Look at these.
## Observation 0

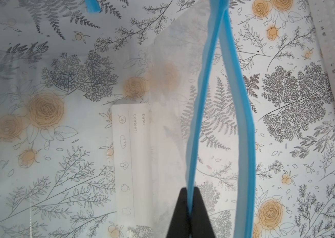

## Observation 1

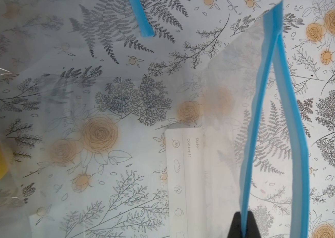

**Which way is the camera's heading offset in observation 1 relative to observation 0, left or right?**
Left.

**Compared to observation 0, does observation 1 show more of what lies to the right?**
No.

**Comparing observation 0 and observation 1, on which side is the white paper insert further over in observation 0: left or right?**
Left.

